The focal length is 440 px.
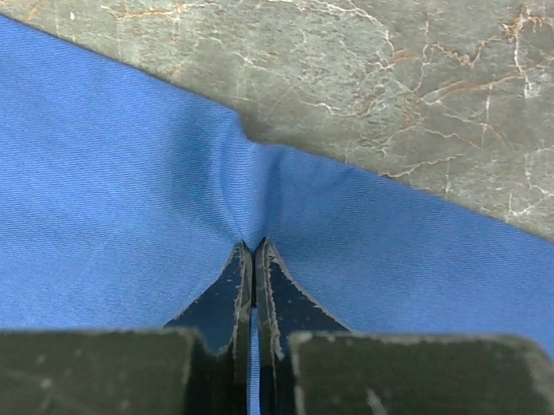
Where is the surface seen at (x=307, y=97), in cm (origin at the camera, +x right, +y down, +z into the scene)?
(1.0, -3.6, 14.5)

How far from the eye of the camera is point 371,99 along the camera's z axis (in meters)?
0.146

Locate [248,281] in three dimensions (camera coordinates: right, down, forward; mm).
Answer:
(-7, 18, 105)

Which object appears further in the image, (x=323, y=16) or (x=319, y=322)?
(x=323, y=16)

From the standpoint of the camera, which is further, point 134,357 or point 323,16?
point 323,16

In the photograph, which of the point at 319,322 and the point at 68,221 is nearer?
the point at 319,322

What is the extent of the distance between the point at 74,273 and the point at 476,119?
0.489 feet

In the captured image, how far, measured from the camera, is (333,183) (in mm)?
148

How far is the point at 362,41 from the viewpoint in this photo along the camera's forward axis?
0.142m

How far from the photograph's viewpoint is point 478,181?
0.502 feet

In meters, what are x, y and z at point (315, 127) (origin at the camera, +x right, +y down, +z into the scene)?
(0.013, -0.027, 0.147)

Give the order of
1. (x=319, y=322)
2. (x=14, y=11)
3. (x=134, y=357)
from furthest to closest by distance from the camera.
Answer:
(x=14, y=11), (x=319, y=322), (x=134, y=357)

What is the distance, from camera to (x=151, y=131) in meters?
0.142

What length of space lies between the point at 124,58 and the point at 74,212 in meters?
0.054

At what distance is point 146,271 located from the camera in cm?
15.3

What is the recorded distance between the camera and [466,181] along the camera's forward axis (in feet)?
0.501

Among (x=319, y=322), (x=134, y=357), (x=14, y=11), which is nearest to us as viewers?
(x=134, y=357)

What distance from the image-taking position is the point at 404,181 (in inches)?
5.97

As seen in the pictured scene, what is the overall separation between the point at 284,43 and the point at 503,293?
0.385 feet

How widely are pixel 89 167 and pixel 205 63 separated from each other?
5.2cm

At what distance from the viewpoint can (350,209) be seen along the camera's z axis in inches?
5.94

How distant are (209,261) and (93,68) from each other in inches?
2.95

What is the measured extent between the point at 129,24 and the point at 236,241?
7.9 cm
